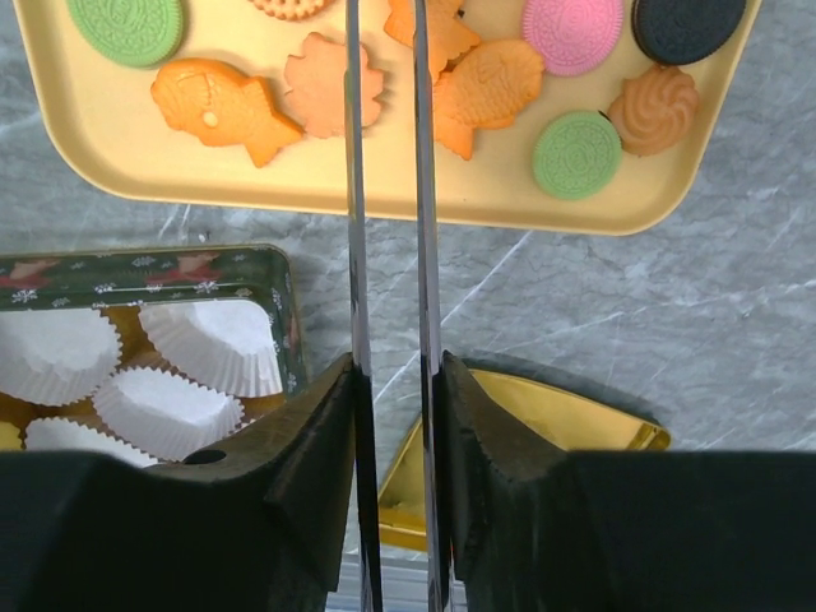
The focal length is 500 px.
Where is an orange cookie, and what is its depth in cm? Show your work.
Location: (205, 98)
Endpoints: (212, 146), (242, 74)
Apparent span = √((242 - 212)² + (146 - 74)²) = 78 px
Physical span ≈ 3.5 cm
Depth = focal length · physical span / apparent span = 500 · 3.5 / 78 = 22.4 cm
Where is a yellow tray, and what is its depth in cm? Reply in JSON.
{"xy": [106, 126], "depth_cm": 23.2}
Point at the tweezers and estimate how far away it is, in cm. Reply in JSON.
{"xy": [429, 293], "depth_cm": 13.4}
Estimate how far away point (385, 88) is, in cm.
23.2
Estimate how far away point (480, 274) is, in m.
0.289
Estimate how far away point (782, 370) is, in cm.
34.2
